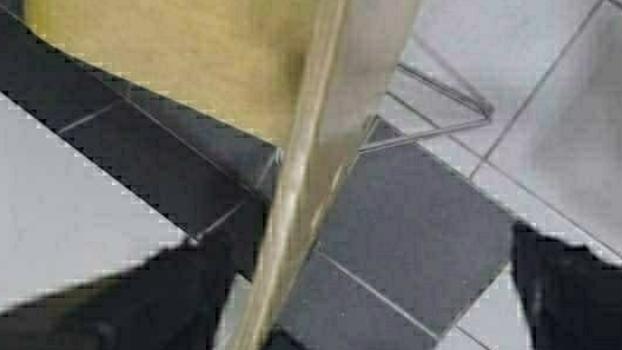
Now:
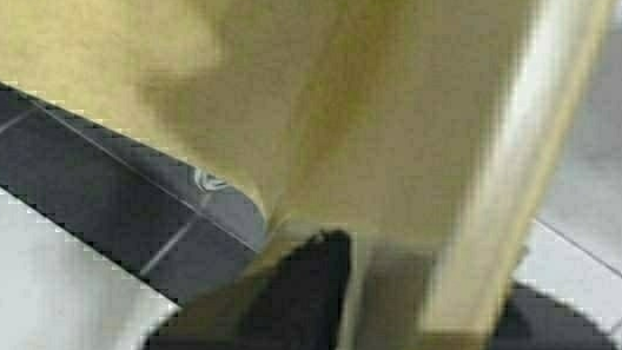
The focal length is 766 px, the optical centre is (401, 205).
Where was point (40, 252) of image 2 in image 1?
[143, 229]
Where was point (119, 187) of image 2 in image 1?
[207, 182]
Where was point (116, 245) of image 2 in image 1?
[203, 227]
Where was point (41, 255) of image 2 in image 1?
[144, 231]
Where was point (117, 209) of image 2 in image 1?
[205, 199]
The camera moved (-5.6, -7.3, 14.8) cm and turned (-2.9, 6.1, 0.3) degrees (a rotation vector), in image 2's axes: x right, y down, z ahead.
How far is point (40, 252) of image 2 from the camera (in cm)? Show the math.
In image 1: (143, 229)
Lens distortion: small
Without the rotation = (143, 229) rotated by (2.9, -6.1, -0.3) degrees = (49, 192)
Disparity in y = 192 - 252 = -60 px
Pixels from centre = 192 - 205 = -13 px
Depth = (focal length * move down - pixels from centre * move ahead) / disparity = (766 * (-7.3) - (-13) * 14.8) / (-60) = (-5591.8 - (-192.4)) / (-60) = -5399.4 / (-60) = 90.0 cm
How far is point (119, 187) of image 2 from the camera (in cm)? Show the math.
In image 1: (207, 182)
Lens distortion: small
Without the rotation = (207, 182) rotated by (2.9, -6.1, -0.3) degrees = (117, 143)
Disparity in y = 143 - 187 = -44 px
Pixels from centre = 143 - 205 = -62 px
Depth = (focal length * move down - pixels from centre * move ahead) / disparity = (766 * (-7.3) - (-62) * 14.8) / (-44) = (-5591.8 - (-917.6)) / (-44) = -4674.2 / (-44) = 106.2 cm
